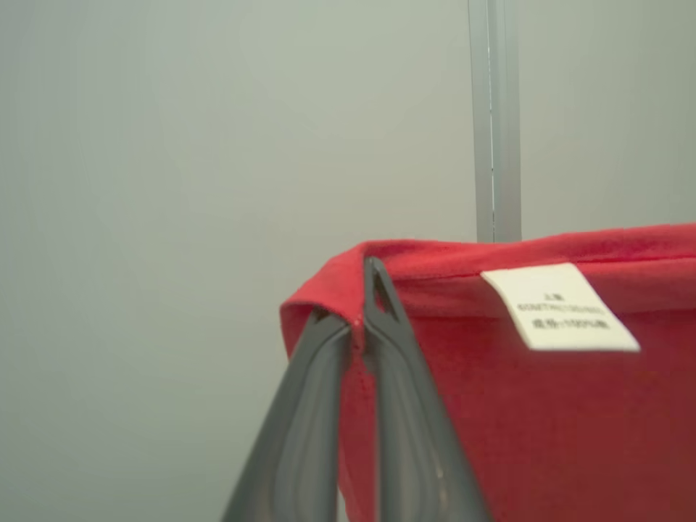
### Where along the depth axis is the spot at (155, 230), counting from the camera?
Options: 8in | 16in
16in

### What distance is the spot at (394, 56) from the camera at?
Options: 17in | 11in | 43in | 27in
17in

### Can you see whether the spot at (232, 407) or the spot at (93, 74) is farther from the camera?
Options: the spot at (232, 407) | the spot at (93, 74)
the spot at (232, 407)

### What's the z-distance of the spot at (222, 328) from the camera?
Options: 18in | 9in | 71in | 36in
18in

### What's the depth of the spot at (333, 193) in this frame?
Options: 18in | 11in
18in

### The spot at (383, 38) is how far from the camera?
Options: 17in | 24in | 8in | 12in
17in

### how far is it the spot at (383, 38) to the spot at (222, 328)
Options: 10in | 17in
17in

